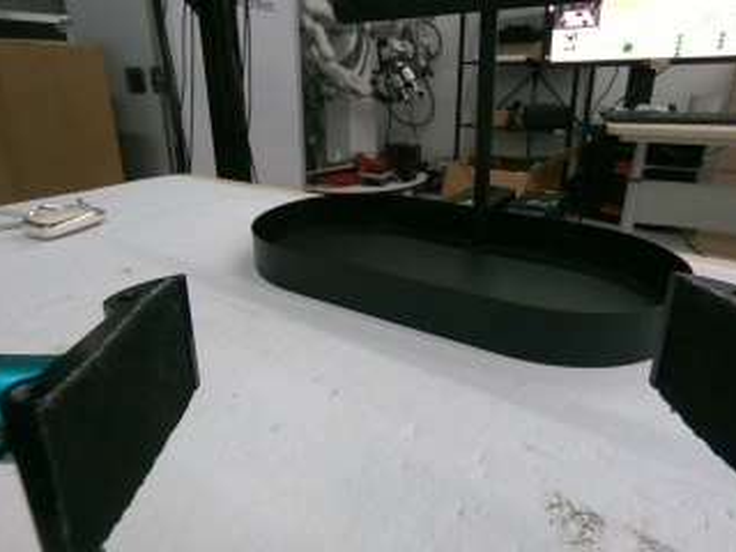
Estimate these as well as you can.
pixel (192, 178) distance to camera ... 0.681 m.
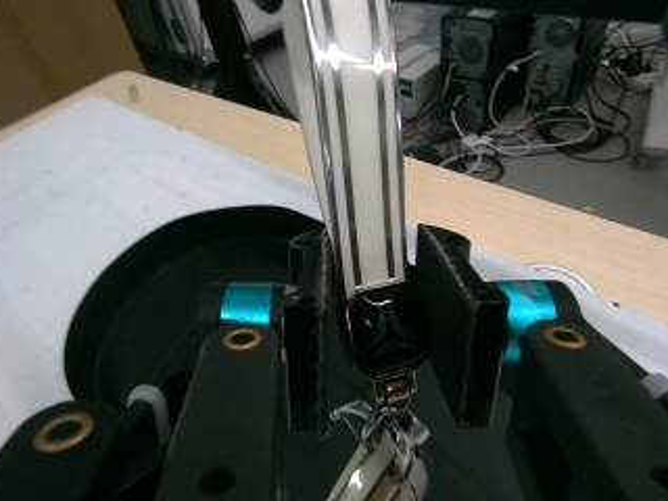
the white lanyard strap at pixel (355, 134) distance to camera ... 0.095 m.
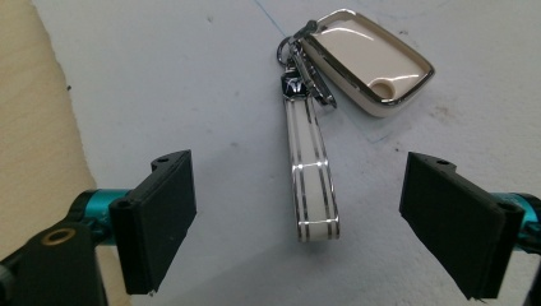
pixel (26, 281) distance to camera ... 0.050 m.
